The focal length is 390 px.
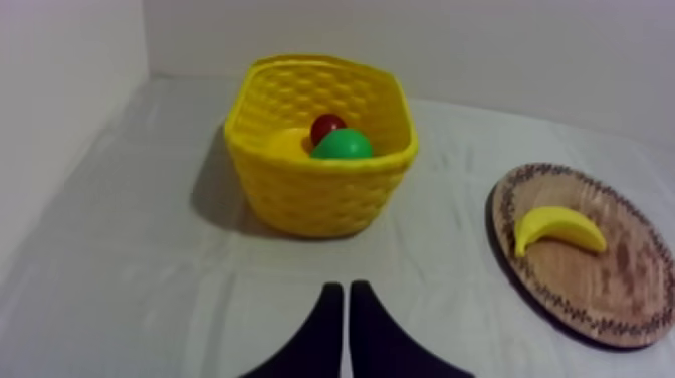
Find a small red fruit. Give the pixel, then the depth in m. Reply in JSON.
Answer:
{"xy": [326, 126], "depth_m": 0.485}

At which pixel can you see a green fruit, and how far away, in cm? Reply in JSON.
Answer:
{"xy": [342, 147], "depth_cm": 42.7}

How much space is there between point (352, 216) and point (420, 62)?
0.379m

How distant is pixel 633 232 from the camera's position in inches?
17.45

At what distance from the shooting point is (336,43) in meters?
0.617

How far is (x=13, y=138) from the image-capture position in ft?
1.023

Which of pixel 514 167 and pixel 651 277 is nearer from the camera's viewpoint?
pixel 651 277

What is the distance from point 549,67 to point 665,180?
1.094 ft

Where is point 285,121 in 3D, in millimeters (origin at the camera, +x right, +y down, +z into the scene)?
(-70, -98, 523)

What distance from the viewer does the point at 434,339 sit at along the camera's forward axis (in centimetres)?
32.3

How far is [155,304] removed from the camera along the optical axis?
319mm

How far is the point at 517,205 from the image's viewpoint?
45.3 centimetres

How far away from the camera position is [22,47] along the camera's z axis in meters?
0.301

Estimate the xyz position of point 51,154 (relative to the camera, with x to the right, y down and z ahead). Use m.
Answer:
(-0.359, -0.049, 0.391)

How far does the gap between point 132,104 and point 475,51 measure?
593 mm

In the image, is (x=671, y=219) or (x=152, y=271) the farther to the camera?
(x=671, y=219)

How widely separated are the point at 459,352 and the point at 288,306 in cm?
16.0

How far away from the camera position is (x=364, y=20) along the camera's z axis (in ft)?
1.943

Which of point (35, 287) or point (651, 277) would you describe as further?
point (651, 277)
